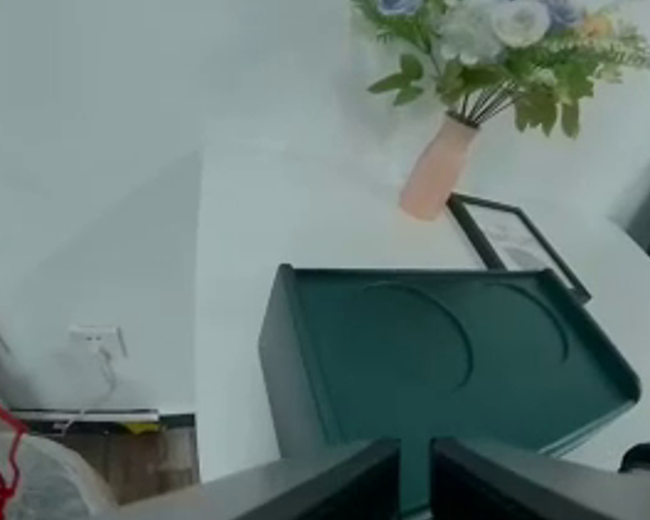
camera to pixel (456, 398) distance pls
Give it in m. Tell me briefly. The distance between the lens and pixel (456, 398) is 0.183 m.
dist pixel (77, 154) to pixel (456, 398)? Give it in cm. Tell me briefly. Between pixel (77, 154) and pixel (456, 398), the distance is 47.0 cm.
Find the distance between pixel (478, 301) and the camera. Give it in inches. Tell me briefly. Looking through the camera, pixel (478, 301) is about 9.7 in away.
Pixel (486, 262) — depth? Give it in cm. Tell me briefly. The distance between the lens and pixel (486, 262) is 41.7 cm.
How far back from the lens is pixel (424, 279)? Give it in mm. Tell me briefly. The depth of pixel (424, 279) is 246 mm.
